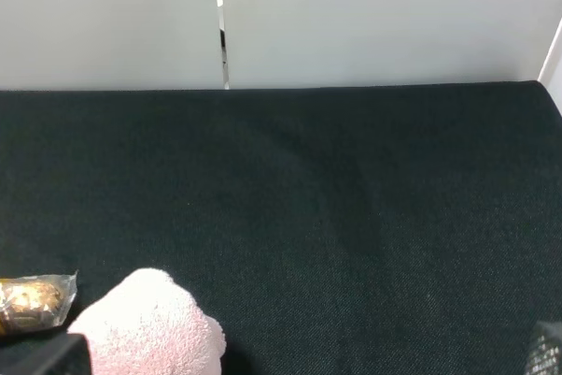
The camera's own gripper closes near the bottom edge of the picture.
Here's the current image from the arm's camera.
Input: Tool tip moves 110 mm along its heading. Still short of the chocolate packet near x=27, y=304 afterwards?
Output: yes
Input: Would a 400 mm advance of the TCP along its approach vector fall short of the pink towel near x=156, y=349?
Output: no
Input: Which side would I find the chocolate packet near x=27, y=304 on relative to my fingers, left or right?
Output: left
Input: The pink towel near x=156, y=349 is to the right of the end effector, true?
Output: no
